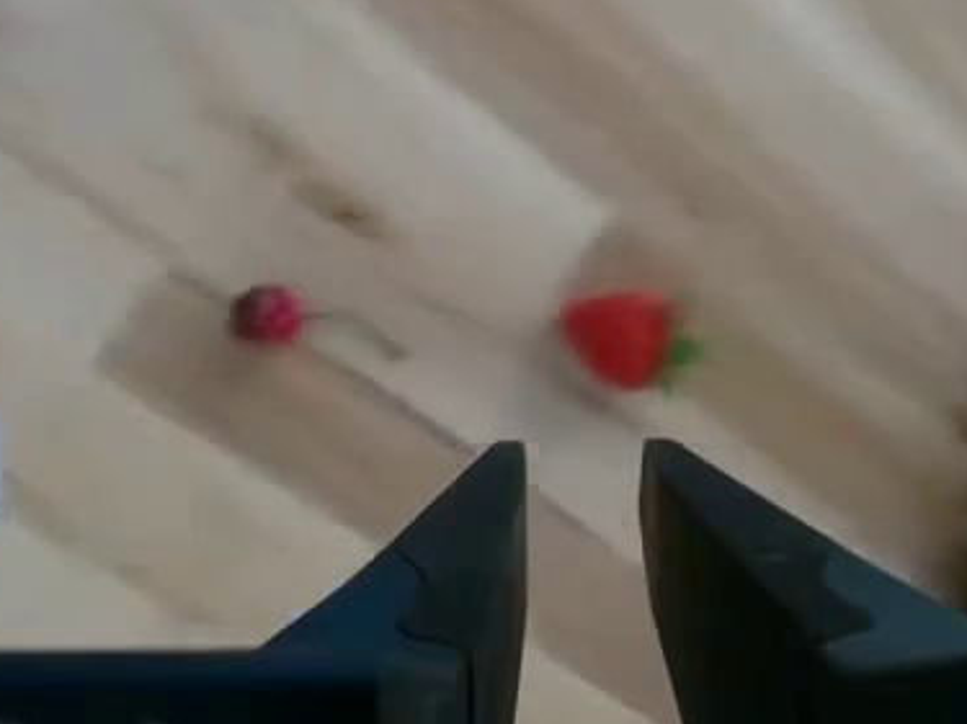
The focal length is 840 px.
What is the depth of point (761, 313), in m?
0.29
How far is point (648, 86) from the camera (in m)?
0.28
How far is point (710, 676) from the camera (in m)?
0.08
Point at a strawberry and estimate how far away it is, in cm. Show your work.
Position in the image: (625, 341)
Endpoints: (602, 295), (662, 388)
Size in pixels = sqrt((662 - 602)^2 + (388 - 295)^2) = 111 px
Physical size: about 3.5 cm
Depth = focal length * physical size / size in pixels = 840 * 3.5 / 111 = 26.5 cm
